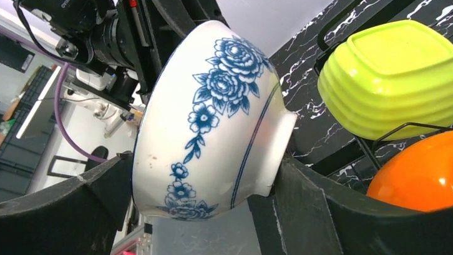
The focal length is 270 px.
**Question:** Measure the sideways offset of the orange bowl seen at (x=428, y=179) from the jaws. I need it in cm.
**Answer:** 11.6 cm to the right to line up with the orange bowl seen at (x=428, y=179).

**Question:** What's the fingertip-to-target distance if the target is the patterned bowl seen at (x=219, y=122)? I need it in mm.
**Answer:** About 47 mm from the patterned bowl seen at (x=219, y=122).

